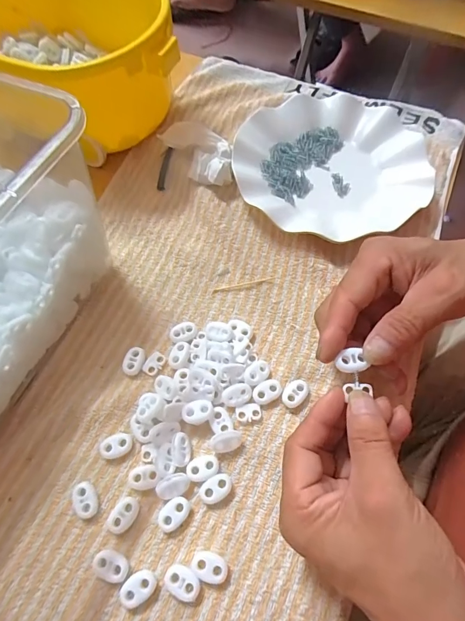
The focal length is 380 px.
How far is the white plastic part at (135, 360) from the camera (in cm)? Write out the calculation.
Edges: (133, 347), (133, 376)
Actual size ≈ 2.3 cm
Size in pixels = 376 - 347 = 29 px
Distance from the camera = focal length × actual size / size in pixels = 380 × 2.3 / 29 = 30.1 cm
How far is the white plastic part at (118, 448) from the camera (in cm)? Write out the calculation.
Edges: (99, 446), (132, 446)
Actual size ≈ 2.3 cm
Size in pixels = 132 - 99 = 33 px
Distance from the camera = focal length × actual size / size in pixels = 380 × 2.3 / 33 = 26.5 cm
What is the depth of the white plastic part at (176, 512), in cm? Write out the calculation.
Edges: (187, 499), (160, 528)
Actual size ≈ 2.5 cm
Size in pixels = √((187 - 160)² + (528 - 499)²) = 40 px
Distance from the camera = focal length × actual size / size in pixels = 380 × 2.5 / 40 = 23.8 cm
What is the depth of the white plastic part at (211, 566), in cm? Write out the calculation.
Edges: (191, 568), (228, 568)
Actual size ≈ 2.3 cm
Size in pixels = 228 - 191 = 37 px
Distance from the camera = focal length × actual size / size in pixels = 380 × 2.3 / 37 = 23.6 cm
